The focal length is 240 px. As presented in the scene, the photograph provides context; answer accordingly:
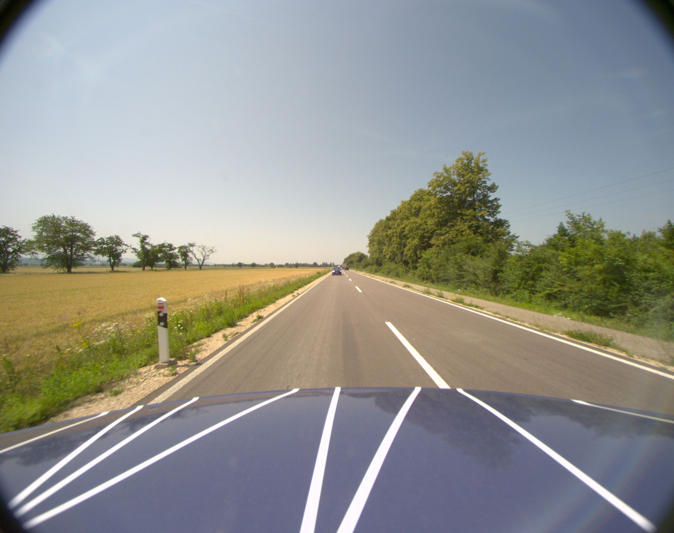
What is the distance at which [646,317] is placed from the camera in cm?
676

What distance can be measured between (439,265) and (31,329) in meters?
23.7

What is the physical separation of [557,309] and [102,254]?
306ft

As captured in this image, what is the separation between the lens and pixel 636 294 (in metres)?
7.45

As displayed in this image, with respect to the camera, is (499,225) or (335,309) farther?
(499,225)

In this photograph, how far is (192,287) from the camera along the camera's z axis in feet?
65.0

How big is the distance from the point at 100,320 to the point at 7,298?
12.4m

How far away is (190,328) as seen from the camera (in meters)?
6.91

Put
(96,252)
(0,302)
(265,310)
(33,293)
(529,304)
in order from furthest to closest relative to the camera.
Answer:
(96,252), (33,293), (0,302), (529,304), (265,310)

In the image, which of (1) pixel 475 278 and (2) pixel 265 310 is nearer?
(2) pixel 265 310

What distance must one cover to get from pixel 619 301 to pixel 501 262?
6025mm

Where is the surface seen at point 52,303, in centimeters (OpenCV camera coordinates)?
(-1448, 172, 1198)

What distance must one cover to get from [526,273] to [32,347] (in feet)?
59.9

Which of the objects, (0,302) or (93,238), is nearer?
(0,302)

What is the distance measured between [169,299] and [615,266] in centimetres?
1942

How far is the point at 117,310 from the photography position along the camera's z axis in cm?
1021

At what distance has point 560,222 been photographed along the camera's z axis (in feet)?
115

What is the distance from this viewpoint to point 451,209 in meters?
25.5

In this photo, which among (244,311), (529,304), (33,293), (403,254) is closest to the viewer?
(244,311)

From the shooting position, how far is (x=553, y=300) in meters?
10.9

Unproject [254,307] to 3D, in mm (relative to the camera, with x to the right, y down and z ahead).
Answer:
(-3458, 1587, 9731)

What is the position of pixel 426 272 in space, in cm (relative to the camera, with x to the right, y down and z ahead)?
(968, 42, 2607)

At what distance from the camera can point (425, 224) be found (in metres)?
31.4
